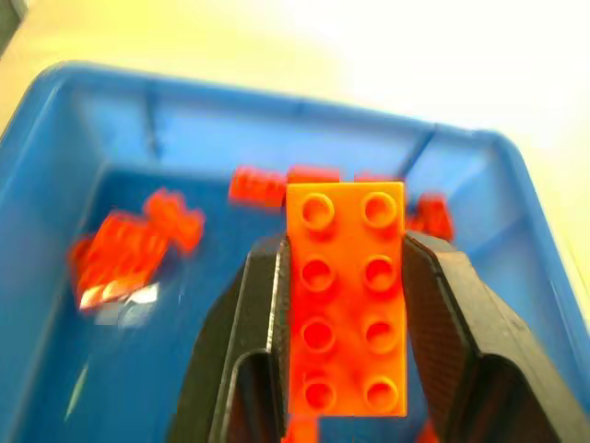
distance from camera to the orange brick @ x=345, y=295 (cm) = 9.2
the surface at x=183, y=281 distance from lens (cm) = 17.6
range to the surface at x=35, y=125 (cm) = 14.3
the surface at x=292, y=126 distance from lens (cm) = 18.3
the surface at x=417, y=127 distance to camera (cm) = 19.1
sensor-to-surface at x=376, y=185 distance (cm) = 9.3
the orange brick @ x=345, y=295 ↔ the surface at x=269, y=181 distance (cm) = 11.9
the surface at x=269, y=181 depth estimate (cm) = 20.1
